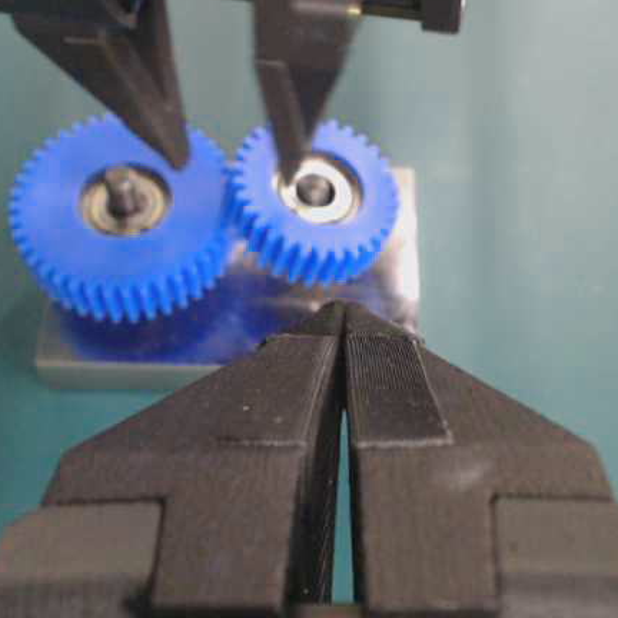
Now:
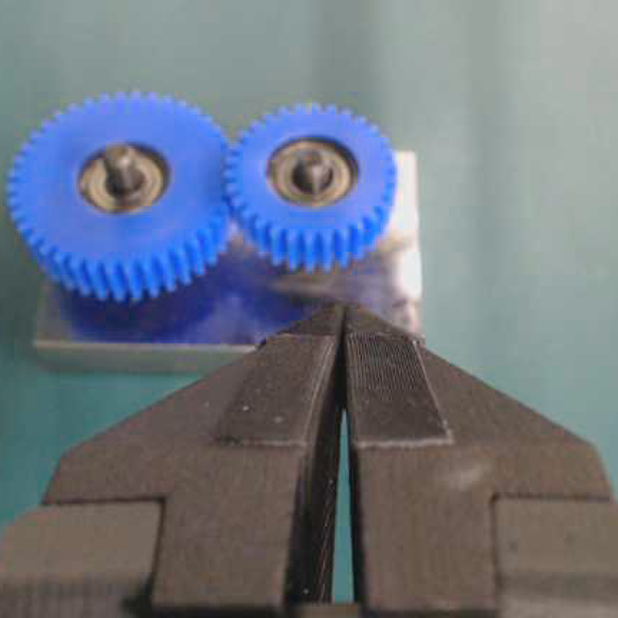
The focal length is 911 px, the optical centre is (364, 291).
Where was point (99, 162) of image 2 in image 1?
[100, 185]
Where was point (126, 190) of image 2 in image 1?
[127, 213]
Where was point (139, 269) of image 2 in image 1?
[139, 292]
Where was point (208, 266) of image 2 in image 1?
[206, 290]
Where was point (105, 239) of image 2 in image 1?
[105, 262]
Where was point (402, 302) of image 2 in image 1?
[401, 320]
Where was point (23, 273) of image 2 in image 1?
[25, 293]
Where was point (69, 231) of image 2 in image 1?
[69, 253]
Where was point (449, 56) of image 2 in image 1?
[448, 71]
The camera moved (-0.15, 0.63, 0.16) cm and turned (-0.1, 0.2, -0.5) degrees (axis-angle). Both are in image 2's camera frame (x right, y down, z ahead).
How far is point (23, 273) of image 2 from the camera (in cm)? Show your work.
Same point in image 1: (25, 293)
Lens distortion: small
Corrected for the turn = (25, 293) rotated by (0.1, -0.2, 0.5) degrees = (21, 288)
Parallax in y = 288 − 273 = 15 px
Pixels from centre = 288 − 291 = -3 px
Depth = (focal length × move down − pixels from centre × move ahead) ÷ parallax = (911 × 0.63 − (-3) × 0.16) ÷ 15 = (573.93 − (-0.48)) ÷ 15 = 574.41 ÷ 15 = 38.3 cm
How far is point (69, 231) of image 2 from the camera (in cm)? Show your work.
Same point in image 1: (69, 253)
Lens distortion: small
Corrected for the turn = (69, 253) rotated by (0.1, -0.2, 0.5) degrees = (66, 249)
Parallax in y = 249 − 231 = 18 px
Pixels from centre = 249 − 291 = -42 px
Depth = (focal length × move down − pixels from centre × move ahead) ÷ parallax = (911 × 0.63 − (-42) × 0.16) ÷ 18 = (573.93 − (-6.72)) ÷ 18 = 580.65 ÷ 18 = 32.3 cm
